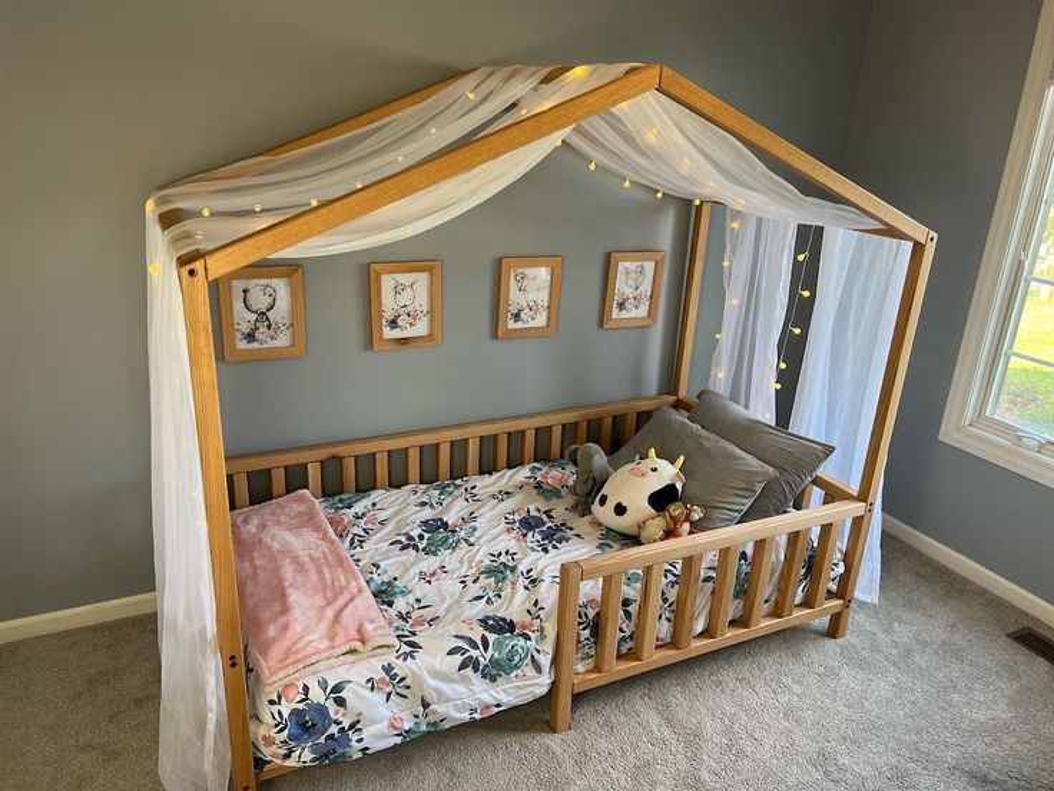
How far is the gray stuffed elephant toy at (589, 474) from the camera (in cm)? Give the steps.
Opposite edges: (578, 444), (588, 514)
True size ~ 27.8 cm
Size in the image = sqrt((588 - 578)**2 + (514 - 444)**2) = 71 px
Focal length ~ 780 px
Depth = focal length * true size / size in the image = 780 * 27.8 / 71 = 305.4 cm
